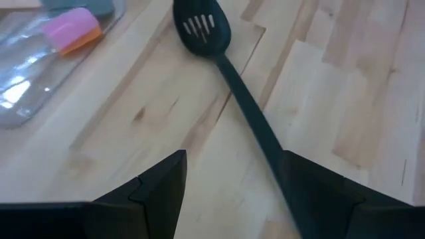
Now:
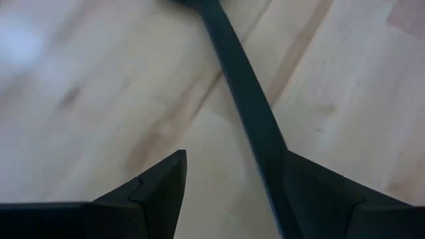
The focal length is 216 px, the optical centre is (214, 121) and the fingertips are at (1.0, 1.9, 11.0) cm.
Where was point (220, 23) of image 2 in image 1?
[226, 65]
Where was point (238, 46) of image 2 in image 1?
[238, 78]
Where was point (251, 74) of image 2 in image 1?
[248, 93]
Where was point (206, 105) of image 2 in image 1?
[223, 114]
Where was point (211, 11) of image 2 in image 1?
[220, 59]
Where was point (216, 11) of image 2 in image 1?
[223, 59]
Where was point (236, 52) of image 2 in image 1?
[237, 81]
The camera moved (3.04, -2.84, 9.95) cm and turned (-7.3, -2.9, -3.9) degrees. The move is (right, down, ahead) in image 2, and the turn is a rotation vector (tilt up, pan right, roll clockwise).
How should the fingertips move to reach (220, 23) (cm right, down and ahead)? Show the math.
In image 1: (226, 65)
Lens distortion: small
With the camera's turn undone = (226, 65) rotated by (7.3, 2.9, 3.9) degrees = (243, 36)
Shift in x = 243 - 220 = 23 px
Pixels from centre = 243 - 214 = 29 px
Depth = (focal length * move right - pixels from centre * move ahead) / shift = (216 * 3.04 - 29 * 9.95) / 23 = (656.64 - 288.55) / 23 = 368.09 / 23 = 16.0 cm
Right of the camera = (x - centre x) * depth / focal length = (220 - 214) * 16.0 / 216 = 0.4 cm
Down from the camera = (y - centre y) * depth / focal length = (23 - 121) * 16.0 / 216 = -7.3 cm
Offset = (right, down, depth) - fingertips = (0.4, -7.3, 16.0) - (1.0, 1.9, 11.0) = (-0.6, -9.2, 5.0) cm
Between the fingers? no
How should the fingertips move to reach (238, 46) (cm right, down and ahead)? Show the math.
In image 1: (238, 78)
Lens distortion: small
With the camera's turn undone = (238, 78) rotated by (7.3, 2.9, 3.9) degrees = (254, 50)
Shift in x = 254 - 238 = 16 px
Pixels from centre = 254 - 214 = 40 px
Depth = (focal length * move right - pixels from centre * move ahead) / shift = (216 * 3.04 - 40 * 9.95) / 16 = (656.64 - 398) / 16 = 258.64 / 16 = 16.2 cm
Right of the camera = (x - centre x) * depth / focal length = (238 - 214) * 16.2 / 216 = 1.8 cm
Down from the camera = (y - centre y) * depth / focal length = (46 - 121) * 16.2 / 216 = -5.6 cm
Offset = (right, down, depth) - fingertips = (1.8, -5.6, 16.2) - (1.0, 1.9, 11.0) = (0.8, -7.5, 5.2) cm
Between the fingers? no
